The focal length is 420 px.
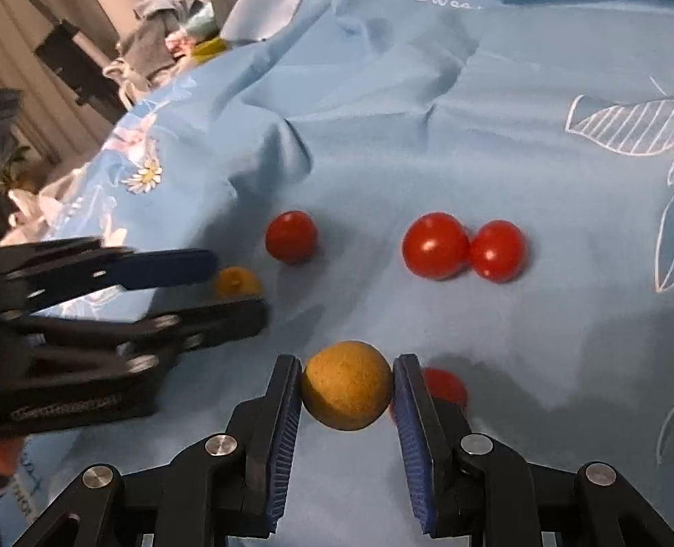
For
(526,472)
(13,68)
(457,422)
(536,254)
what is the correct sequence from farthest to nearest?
(13,68)
(536,254)
(457,422)
(526,472)

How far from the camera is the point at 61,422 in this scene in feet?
0.32

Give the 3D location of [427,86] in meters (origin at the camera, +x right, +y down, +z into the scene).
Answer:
(0.059, -0.123, 0.251)

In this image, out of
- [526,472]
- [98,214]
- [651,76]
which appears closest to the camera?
[526,472]

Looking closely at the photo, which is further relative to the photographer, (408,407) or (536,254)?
(536,254)

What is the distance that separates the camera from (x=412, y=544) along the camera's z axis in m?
0.13

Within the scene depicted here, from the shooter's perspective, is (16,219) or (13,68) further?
(13,68)

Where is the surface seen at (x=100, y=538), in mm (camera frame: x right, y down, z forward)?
(-39, 44, 51)

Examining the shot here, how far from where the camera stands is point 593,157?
18.9 cm

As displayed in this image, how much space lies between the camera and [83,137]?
1.70m

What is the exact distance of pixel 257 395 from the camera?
7.58 inches

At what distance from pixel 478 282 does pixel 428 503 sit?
134 mm

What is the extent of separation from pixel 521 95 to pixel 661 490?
0.21m

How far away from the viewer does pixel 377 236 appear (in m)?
0.23

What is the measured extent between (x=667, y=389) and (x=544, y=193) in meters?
0.12

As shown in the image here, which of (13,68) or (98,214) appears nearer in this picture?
(98,214)

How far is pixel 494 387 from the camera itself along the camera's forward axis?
156mm

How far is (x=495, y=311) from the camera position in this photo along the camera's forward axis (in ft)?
0.58

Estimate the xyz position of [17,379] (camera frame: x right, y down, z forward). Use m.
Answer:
(-0.091, 0.031, 0.090)

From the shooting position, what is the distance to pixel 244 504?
6.8cm

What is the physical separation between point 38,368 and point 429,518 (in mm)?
114

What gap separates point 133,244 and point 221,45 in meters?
0.50

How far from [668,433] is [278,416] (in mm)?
140
